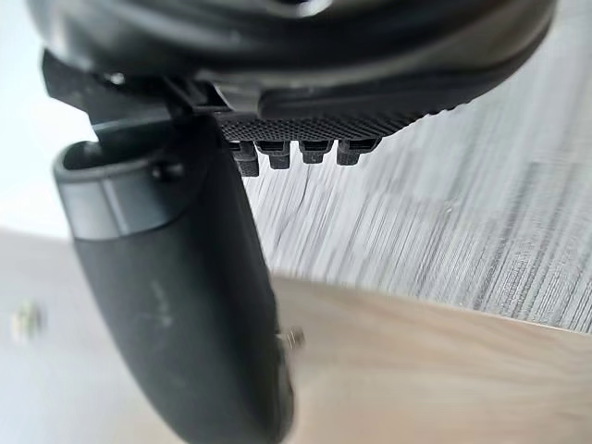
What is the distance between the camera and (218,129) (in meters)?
0.06

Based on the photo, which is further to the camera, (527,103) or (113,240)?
(527,103)

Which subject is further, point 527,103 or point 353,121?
point 527,103

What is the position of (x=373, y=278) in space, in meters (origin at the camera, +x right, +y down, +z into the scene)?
(0.231, 0.174, 0.895)

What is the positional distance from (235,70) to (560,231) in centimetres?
70.1

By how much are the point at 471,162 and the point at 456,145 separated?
0.237ft

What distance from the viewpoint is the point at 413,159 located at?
34.30 inches

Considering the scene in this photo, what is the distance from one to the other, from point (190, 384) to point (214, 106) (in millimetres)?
63

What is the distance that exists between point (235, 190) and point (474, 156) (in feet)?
2.65

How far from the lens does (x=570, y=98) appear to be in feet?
1.85

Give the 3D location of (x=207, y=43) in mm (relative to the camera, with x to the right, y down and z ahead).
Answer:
(-15, -30, 46)

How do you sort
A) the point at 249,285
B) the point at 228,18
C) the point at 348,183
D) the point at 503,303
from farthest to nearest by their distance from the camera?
the point at 348,183
the point at 503,303
the point at 249,285
the point at 228,18

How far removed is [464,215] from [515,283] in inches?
7.58

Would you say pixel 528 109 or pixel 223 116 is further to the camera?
pixel 528 109

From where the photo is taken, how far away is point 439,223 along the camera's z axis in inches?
29.36

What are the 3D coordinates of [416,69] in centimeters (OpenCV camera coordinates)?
(2.3, -3.1, 5.6)

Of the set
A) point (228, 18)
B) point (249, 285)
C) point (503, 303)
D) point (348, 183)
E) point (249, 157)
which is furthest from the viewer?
point (348, 183)

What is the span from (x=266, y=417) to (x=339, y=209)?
1072 mm

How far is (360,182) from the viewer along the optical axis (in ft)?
3.49

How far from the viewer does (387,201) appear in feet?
3.03

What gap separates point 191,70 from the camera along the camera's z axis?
0.05 meters

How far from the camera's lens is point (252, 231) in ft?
0.22

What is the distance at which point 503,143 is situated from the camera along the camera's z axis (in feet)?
2.15
